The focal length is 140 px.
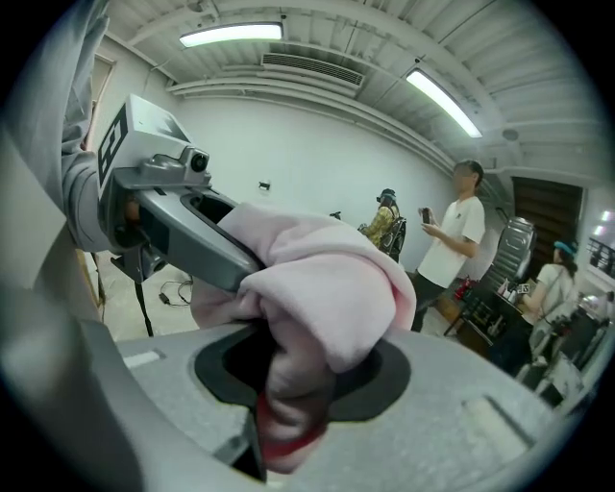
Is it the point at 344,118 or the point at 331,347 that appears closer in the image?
the point at 331,347

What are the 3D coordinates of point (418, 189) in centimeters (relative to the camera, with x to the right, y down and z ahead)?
(224.6, -102.2, 229.2)

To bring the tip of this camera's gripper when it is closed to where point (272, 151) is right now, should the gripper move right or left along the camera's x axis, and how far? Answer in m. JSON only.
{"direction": "left", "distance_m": 0.486}

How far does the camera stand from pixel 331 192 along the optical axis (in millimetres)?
2333

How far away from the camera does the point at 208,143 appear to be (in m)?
2.009

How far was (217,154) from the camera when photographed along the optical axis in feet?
6.837

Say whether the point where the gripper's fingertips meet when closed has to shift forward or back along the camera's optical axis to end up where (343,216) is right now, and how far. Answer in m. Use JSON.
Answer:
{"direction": "forward", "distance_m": 2.357}

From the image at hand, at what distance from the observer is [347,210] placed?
2432 millimetres

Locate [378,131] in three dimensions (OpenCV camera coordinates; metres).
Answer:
(1.250, -1.848, 1.903)

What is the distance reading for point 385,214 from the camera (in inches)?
64.95

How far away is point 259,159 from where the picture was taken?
7.055 feet

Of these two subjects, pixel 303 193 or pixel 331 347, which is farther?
pixel 303 193

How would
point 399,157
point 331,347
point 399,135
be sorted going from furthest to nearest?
point 399,157
point 399,135
point 331,347

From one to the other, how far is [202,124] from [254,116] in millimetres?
1018

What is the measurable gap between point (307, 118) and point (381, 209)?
72.36 inches

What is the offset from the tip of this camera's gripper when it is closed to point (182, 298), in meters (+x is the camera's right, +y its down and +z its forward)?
(-1.072, 0.449, 0.923)

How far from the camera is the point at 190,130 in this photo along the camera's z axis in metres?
1.889

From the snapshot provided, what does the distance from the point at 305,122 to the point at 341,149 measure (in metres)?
0.742

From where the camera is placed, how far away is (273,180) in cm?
226.1

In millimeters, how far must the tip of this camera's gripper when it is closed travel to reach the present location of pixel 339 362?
52

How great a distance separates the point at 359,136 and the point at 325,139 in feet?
1.963

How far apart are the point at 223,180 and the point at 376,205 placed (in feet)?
8.961

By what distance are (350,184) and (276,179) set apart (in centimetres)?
123.8

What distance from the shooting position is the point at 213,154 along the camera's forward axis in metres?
2.079

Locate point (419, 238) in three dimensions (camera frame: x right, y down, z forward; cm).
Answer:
(249.3, -7.5, 261.7)

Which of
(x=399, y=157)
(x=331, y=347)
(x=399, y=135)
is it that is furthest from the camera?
(x=399, y=157)
